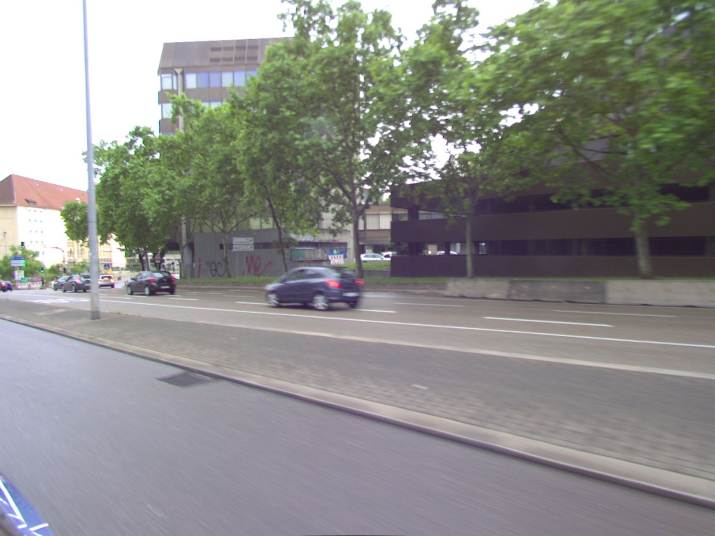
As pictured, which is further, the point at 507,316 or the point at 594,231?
the point at 594,231

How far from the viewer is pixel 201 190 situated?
3350 cm

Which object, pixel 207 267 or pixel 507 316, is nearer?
pixel 507 316

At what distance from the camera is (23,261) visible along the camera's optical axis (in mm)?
79064

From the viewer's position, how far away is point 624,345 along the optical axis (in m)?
7.18

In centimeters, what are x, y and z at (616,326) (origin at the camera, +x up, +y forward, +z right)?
(-121, 947, 548)

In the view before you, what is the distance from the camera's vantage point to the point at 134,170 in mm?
35912

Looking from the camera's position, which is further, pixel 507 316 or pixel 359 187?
pixel 359 187

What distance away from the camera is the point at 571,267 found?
1002 inches

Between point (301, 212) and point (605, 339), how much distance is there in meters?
27.3

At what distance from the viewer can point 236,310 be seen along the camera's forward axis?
1546 centimetres

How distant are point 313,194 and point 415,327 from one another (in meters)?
26.4

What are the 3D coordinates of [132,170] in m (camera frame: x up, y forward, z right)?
(8.84, 41.63, -21.00)

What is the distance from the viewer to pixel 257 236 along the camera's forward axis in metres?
45.0

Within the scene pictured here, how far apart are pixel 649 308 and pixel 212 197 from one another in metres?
27.7

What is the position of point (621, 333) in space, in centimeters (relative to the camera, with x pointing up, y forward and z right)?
(-121, 846, 500)

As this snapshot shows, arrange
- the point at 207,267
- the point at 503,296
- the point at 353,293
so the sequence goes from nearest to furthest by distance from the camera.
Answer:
the point at 353,293
the point at 503,296
the point at 207,267

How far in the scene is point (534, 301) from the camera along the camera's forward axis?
1683cm

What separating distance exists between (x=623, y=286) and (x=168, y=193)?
2954cm

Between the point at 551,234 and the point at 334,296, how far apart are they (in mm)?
17313

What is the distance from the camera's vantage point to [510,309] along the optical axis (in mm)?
14069

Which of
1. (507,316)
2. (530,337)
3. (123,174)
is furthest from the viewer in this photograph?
(123,174)

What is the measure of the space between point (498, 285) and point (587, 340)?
35.7ft
